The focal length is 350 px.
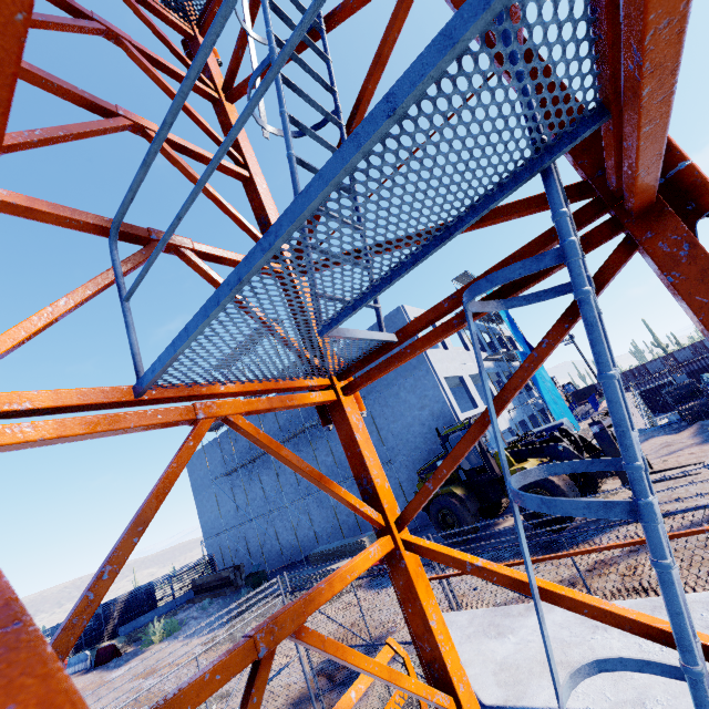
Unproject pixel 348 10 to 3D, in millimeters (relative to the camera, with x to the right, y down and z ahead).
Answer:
(-52, -2962, 3053)

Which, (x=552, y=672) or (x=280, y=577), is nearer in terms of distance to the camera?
(x=552, y=672)

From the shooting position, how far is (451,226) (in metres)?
1.57

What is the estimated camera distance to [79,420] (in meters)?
1.60

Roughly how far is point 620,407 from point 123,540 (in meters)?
2.02

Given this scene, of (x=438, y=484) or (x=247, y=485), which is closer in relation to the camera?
(x=438, y=484)

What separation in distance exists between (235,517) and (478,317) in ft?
109

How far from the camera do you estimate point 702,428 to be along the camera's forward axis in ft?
51.2

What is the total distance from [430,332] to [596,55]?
1.66m

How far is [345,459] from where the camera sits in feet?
75.7

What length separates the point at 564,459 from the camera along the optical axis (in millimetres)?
11734

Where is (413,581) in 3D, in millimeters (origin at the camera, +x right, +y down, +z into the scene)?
(424, 1623, 2539)

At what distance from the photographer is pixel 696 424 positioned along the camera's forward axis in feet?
53.4

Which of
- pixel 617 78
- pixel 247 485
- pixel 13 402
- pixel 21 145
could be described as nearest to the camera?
pixel 617 78

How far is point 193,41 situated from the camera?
14.7ft

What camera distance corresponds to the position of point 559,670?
251 cm

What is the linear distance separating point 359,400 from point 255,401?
43.5 inches

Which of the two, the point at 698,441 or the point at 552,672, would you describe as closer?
the point at 552,672

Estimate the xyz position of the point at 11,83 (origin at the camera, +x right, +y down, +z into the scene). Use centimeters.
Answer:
(-45, -35, 46)

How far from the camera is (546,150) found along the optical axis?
1.34 metres

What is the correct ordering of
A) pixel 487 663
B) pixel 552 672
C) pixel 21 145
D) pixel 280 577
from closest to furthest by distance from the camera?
pixel 552 672 → pixel 21 145 → pixel 487 663 → pixel 280 577

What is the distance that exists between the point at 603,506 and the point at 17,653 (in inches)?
60.7

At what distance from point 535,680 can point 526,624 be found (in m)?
0.74
